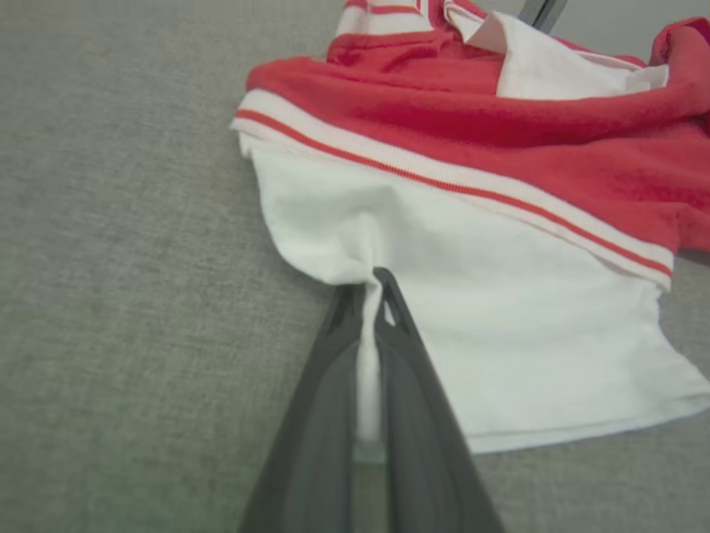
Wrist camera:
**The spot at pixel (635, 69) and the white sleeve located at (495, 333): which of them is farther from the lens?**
spot at pixel (635, 69)

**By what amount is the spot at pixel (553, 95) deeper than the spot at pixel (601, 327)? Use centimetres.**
5.3

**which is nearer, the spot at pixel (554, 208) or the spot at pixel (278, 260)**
spot at pixel (278, 260)

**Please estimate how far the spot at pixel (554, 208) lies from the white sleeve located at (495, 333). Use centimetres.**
5.9

